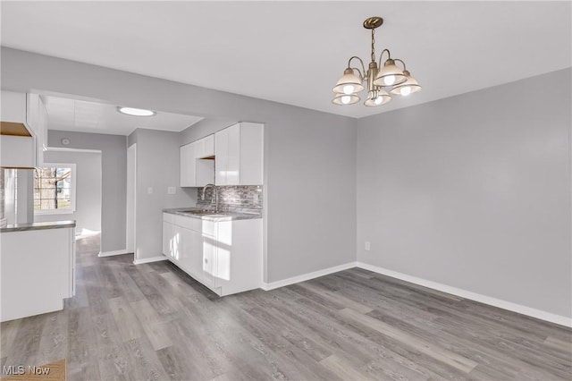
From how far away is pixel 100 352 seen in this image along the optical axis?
2.32 metres

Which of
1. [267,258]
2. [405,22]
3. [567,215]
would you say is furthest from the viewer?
[267,258]

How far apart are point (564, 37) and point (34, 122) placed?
14.5 feet

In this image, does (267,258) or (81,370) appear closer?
(81,370)

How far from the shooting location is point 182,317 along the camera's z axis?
2988 mm

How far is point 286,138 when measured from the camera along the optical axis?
13.2 feet

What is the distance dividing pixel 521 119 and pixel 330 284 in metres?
2.90

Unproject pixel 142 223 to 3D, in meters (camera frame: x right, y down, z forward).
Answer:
(-2.55, 0.58, 5.23)

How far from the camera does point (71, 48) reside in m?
2.39

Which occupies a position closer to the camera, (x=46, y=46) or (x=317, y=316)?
(x=46, y=46)

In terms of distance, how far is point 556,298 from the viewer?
2861mm

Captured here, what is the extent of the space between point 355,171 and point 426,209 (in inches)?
51.7

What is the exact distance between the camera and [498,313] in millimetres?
3082

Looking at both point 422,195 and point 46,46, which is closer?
point 46,46

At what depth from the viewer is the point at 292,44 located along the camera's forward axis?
234 centimetres

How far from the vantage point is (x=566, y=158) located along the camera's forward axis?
2814 millimetres

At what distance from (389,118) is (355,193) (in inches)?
50.3

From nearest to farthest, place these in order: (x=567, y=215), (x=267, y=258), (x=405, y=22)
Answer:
(x=405, y=22), (x=567, y=215), (x=267, y=258)

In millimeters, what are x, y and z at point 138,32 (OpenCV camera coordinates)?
(-1086, -1158, 2160)

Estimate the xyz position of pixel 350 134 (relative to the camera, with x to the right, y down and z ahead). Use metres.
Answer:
(1.05, -0.91, 4.77)

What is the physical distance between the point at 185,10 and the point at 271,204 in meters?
2.42

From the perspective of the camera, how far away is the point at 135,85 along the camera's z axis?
2889mm

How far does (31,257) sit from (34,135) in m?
1.26
